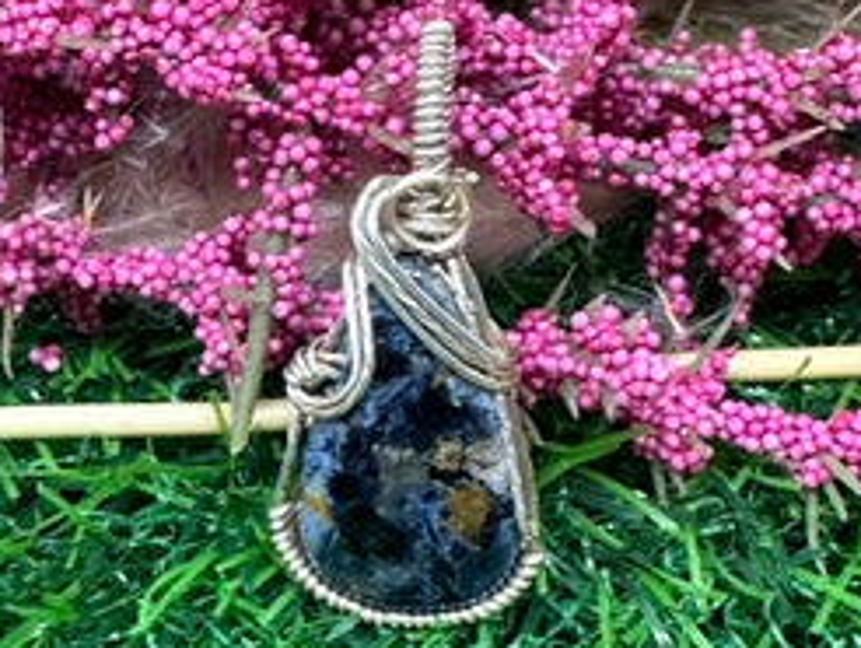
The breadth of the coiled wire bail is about 5 mm.
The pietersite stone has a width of 18 mm.
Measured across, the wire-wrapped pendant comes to 18 mm.
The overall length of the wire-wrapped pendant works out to 47 mm.
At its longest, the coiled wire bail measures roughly 18 mm.
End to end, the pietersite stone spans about 28 mm.
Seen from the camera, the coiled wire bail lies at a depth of 178 mm.
